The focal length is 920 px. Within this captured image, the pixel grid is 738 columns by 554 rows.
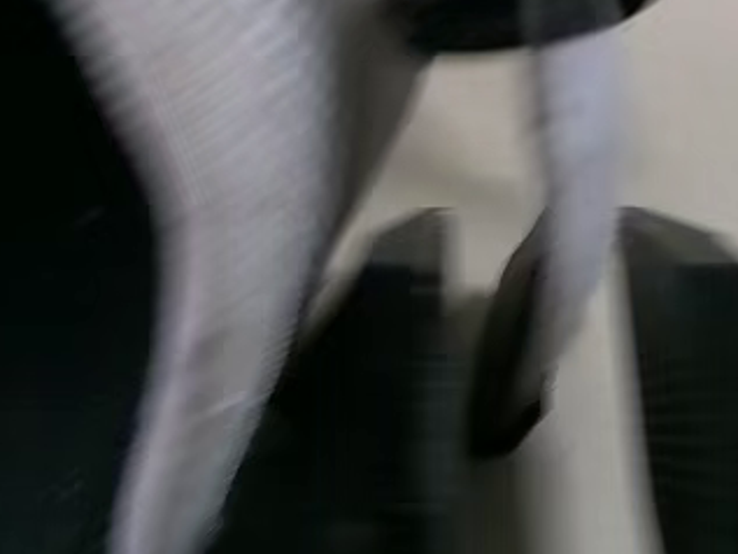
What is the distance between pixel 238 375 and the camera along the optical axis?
0.063 m

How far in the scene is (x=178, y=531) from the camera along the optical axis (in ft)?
0.203

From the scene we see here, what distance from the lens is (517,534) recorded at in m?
0.097

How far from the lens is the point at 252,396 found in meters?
0.063

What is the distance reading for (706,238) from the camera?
80mm

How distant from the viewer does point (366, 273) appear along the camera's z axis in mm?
73

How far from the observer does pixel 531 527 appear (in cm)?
9.7
